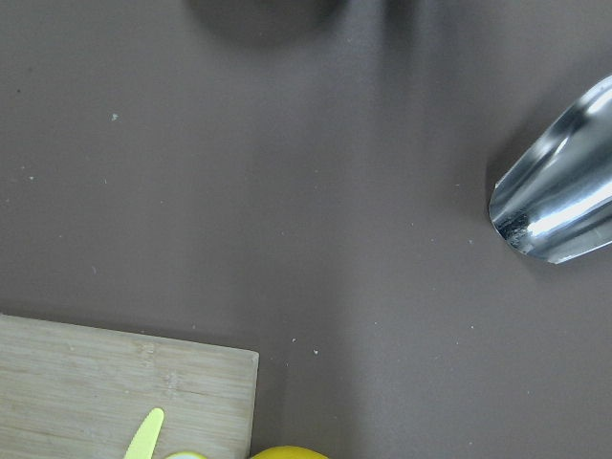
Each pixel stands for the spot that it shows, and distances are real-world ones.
From the spot at pixel [45, 339] to the spot at pixel [338, 99] it is three hundred millimetres.
The distance from the camera to the spot at pixel [45, 339] is three hundred fifty-five millimetres.
The straight-line distance between the spot at pixel [169, 151] and the spot at pixel [552, 278] is three hundred six millimetres.
From the lens, the spot at pixel [552, 278] is about three hundred nineteen millimetres away.
Relative to the camera, the spot at pixel [585, 278] sits at a depth of three hundred seventeen millimetres.
